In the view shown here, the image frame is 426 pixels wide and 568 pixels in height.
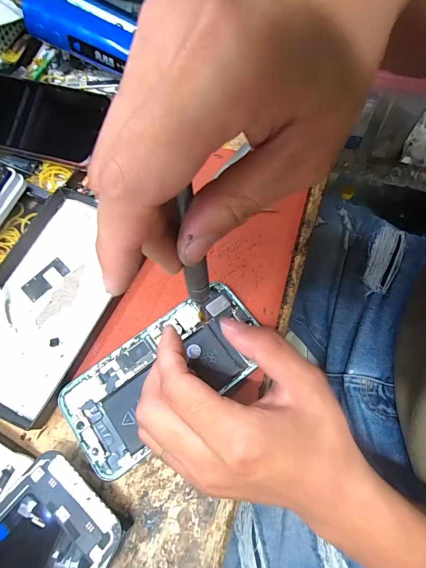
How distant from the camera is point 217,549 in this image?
0.194m

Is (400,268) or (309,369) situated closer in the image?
(309,369)

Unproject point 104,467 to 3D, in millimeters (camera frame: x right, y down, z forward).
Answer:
(-72, 125, 211)

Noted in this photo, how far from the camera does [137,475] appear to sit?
216 mm

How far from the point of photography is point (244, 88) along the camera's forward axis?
0.089 m

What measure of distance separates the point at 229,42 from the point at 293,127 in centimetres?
4.0

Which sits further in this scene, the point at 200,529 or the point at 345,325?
the point at 345,325

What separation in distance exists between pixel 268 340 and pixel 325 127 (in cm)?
11.3

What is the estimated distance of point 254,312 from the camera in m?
0.249

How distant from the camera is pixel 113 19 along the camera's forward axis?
0.340 m

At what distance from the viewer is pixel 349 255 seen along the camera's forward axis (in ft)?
1.285

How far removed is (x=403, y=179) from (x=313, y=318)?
285 mm

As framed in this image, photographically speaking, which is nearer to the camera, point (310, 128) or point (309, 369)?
point (310, 128)

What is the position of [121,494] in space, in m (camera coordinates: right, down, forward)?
(-0.061, 0.145, 0.211)

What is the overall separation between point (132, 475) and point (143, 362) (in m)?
0.078

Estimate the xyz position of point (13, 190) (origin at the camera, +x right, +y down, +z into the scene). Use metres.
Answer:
(-0.169, -0.077, 0.288)

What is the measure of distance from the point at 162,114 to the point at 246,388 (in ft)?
0.605

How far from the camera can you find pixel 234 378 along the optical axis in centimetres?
22.5

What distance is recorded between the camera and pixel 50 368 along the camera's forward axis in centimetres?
24.4

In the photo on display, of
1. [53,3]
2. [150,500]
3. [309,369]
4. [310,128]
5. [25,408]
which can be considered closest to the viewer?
[310,128]

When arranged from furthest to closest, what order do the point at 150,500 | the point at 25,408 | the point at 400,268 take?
the point at 400,268 → the point at 25,408 → the point at 150,500

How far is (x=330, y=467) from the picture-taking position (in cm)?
16.7

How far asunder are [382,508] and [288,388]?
0.088 metres
